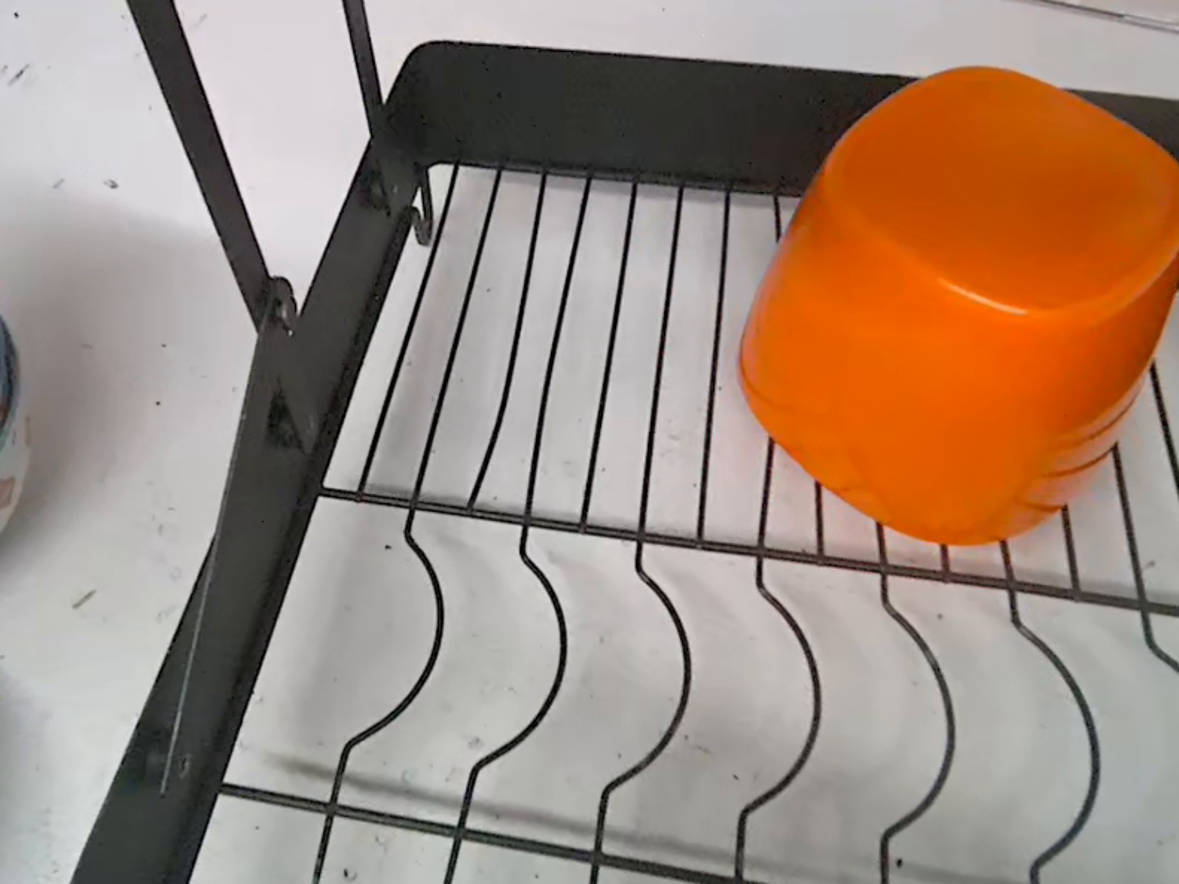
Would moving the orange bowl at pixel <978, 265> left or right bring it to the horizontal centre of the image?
Left.
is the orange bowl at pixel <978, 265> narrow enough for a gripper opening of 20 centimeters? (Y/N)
Y.
